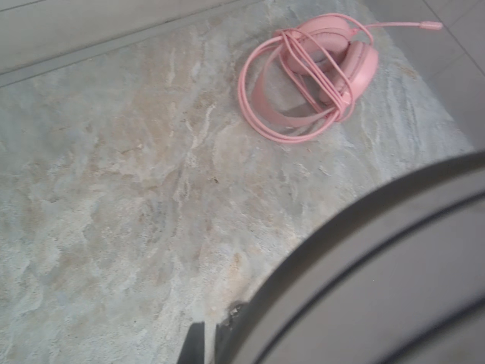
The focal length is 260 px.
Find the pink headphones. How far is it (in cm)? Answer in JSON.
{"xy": [310, 47], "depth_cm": 41.6}
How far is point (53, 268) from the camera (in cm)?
33.6
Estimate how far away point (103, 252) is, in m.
0.350
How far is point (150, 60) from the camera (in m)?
0.448
